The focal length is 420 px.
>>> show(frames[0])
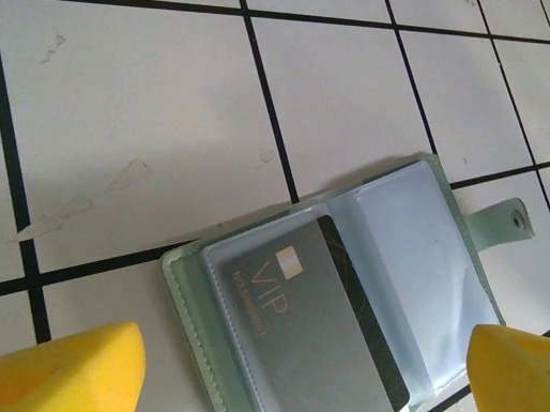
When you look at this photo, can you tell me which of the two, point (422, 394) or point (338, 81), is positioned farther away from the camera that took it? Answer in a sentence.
Looking at point (422, 394) and point (338, 81), the one further back is point (338, 81).
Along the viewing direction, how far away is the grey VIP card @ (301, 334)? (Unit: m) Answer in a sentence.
The camera sees the grey VIP card @ (301, 334) at a depth of 0.160 metres.
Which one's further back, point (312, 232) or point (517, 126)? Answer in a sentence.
Between point (312, 232) and point (517, 126), the object deeper in the scene is point (517, 126).
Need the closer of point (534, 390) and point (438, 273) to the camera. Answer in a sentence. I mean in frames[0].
Of point (438, 273) and point (534, 390), the one nearer the lens is point (534, 390).
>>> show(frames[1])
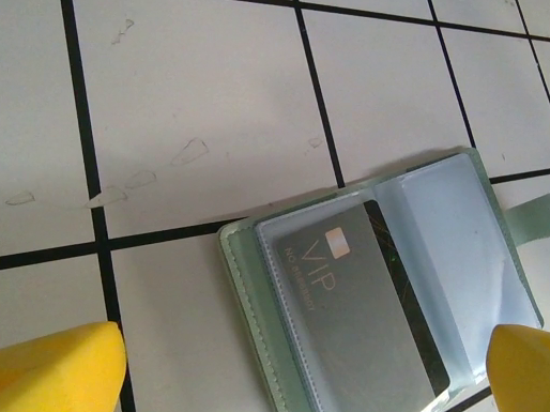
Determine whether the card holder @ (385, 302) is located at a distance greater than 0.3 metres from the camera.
No
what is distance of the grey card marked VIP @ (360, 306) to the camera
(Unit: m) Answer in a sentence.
The grey card marked VIP @ (360, 306) is at a depth of 0.165 metres.
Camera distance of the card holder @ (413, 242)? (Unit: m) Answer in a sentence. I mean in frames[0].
The card holder @ (413, 242) is at a depth of 0.194 metres.
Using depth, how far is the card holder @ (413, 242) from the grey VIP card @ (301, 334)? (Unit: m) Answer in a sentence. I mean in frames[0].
The distance from the card holder @ (413, 242) to the grey VIP card @ (301, 334) is 0.072 metres.
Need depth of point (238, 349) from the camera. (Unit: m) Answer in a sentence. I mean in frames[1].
Measured from the camera, point (238, 349) is 0.152 metres away.
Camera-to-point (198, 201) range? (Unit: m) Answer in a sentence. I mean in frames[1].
Along the camera's viewing axis, point (198, 201) is 0.157 metres out.
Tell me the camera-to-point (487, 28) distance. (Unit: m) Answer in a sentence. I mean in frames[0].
The range from the camera to point (487, 28) is 0.294 metres.
